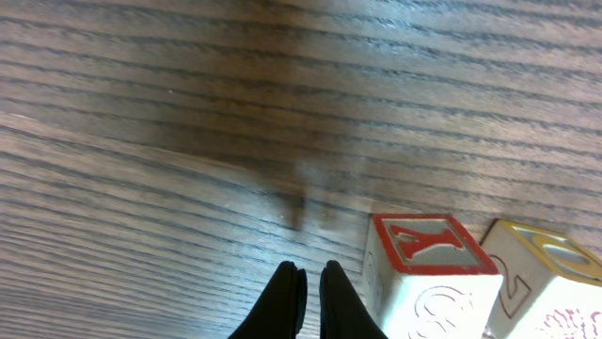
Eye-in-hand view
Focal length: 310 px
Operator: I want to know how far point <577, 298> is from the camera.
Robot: Its depth is about 8.4 cm.
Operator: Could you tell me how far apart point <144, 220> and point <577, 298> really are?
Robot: Around 13.5 cm.
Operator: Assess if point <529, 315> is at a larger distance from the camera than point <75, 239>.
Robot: no
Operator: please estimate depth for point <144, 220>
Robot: Roughly 10.6 cm from the viewpoint.
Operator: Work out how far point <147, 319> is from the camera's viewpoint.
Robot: The depth is 12.6 cm.
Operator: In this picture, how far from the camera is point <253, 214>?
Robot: It's about 10.6 cm away.
